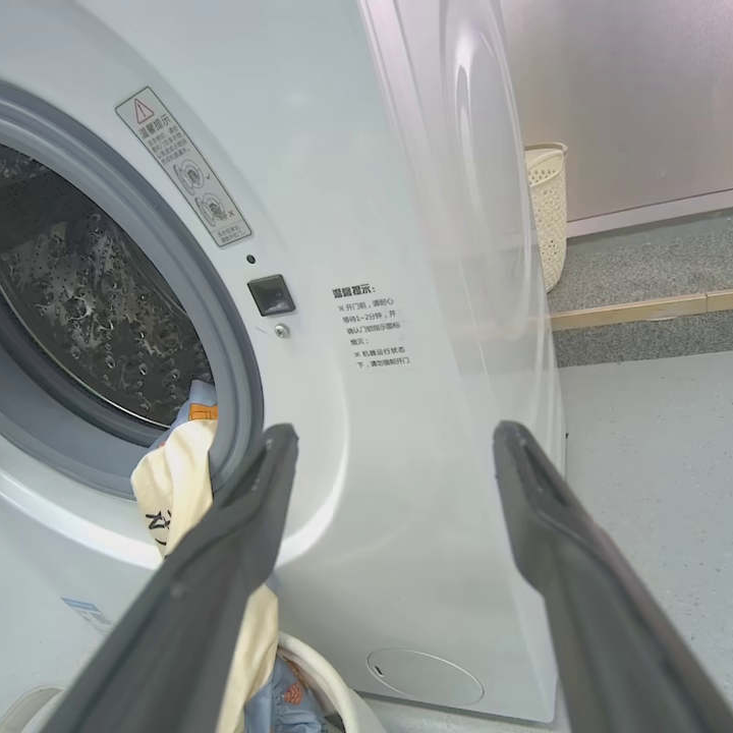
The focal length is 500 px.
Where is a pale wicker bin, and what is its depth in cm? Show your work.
Position in the image: (547, 203)
Endpoints: (545, 143), (547, 291)
Span in pixels = √((547 - 545)² + (291 - 143)²) = 148 px
True span ≈ 26.7 cm
Depth = focal length × true span / span in pixels = 500 × 26.7 / 148 = 90.2 cm
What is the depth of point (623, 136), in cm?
102.3
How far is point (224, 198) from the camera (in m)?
0.26
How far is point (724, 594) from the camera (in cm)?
54.5
